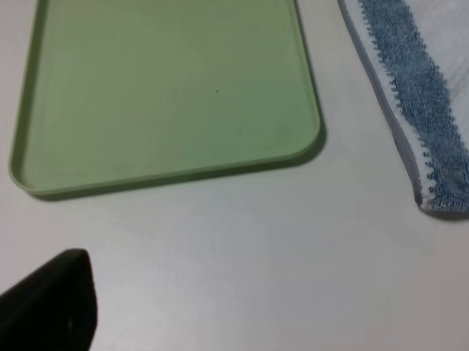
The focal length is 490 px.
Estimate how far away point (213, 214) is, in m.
0.391
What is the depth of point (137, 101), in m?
0.451
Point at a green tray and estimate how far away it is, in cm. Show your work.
Location: (168, 71)
Edge pixels: (26, 79), (311, 79)
Size in the image = 311 − 26 = 285 px
True size ≈ 26.8 cm
Distance = focal length × true size ÷ size in the image = 490 × 26.8 ÷ 285 = 46.1 cm
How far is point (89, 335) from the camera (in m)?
0.122
